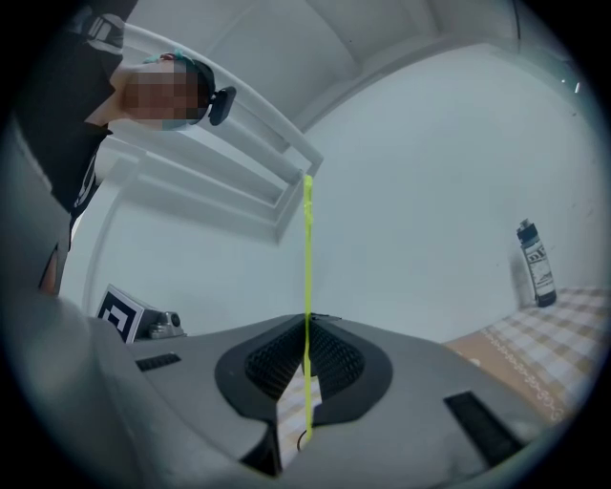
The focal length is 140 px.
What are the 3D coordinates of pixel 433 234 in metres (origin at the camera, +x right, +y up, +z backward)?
(0.473, 0.031, -0.433)

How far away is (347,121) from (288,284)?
1201 mm

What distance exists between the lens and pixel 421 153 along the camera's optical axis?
1.633 ft

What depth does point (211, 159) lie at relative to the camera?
0.753 m

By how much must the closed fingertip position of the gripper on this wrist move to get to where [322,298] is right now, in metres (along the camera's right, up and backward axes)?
(0.084, -0.222, -0.577)

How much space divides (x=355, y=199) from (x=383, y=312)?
53.3cm

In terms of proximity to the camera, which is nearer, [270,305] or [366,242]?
[366,242]

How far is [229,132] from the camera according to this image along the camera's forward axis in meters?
0.625

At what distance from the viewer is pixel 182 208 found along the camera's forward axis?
0.595 meters

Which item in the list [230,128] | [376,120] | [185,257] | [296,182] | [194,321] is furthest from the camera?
[296,182]

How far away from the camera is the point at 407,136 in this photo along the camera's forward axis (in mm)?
550

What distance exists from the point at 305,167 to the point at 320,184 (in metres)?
0.259

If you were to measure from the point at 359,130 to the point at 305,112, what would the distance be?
1.281 meters

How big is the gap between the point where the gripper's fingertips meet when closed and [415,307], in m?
0.540

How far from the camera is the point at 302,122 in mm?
1449

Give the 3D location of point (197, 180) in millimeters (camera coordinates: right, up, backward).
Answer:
(-672, 386, -716)

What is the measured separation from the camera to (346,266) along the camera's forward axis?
2.106ft

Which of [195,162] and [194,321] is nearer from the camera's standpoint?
[194,321]

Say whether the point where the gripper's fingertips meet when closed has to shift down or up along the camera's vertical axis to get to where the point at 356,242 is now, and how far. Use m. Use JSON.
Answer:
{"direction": "up", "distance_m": 0.057}

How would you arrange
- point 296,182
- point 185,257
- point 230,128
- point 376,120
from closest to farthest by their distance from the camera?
point 185,257
point 230,128
point 376,120
point 296,182

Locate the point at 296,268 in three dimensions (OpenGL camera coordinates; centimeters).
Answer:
(-6.1, -15.5, -84.7)

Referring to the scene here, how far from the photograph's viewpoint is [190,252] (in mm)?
557

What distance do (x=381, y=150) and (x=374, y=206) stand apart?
338 millimetres

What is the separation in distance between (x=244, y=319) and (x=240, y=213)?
63.5 cm

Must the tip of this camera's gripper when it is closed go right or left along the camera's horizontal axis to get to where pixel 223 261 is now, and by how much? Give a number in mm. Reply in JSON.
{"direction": "left", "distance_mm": 415}

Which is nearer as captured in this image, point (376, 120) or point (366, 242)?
point (366, 242)

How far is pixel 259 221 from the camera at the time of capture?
0.981 meters
